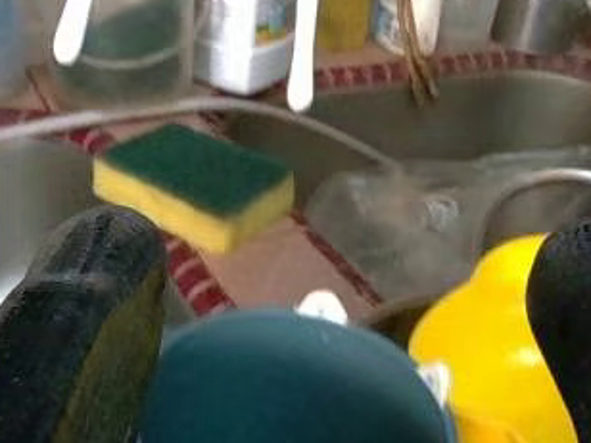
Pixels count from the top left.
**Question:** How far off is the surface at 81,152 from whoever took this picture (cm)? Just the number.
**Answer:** 51.5

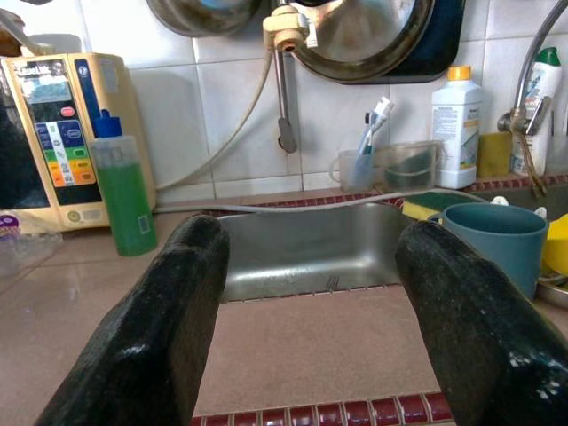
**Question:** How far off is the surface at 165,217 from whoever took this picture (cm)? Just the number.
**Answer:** 67.4

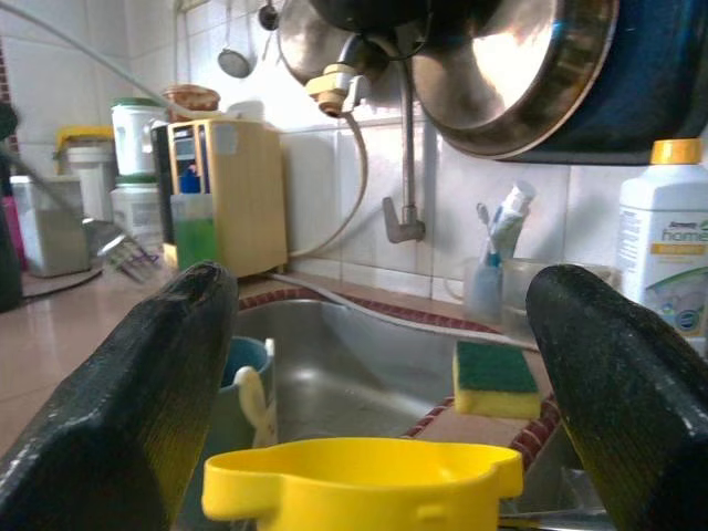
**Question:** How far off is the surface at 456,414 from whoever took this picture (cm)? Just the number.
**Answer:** 38.2

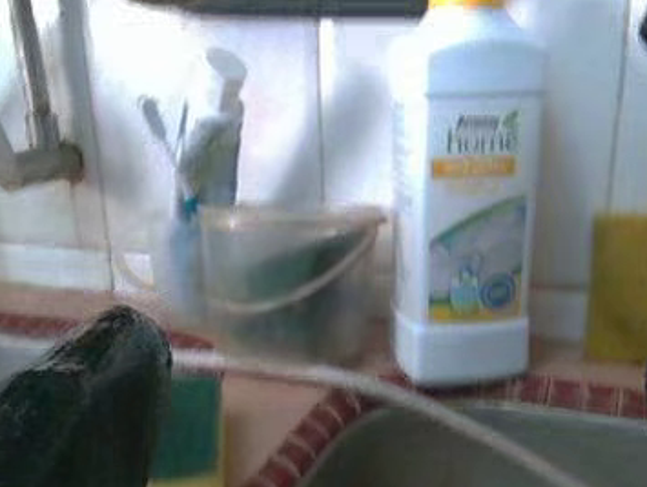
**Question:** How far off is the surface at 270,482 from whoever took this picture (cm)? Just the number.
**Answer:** 33.1

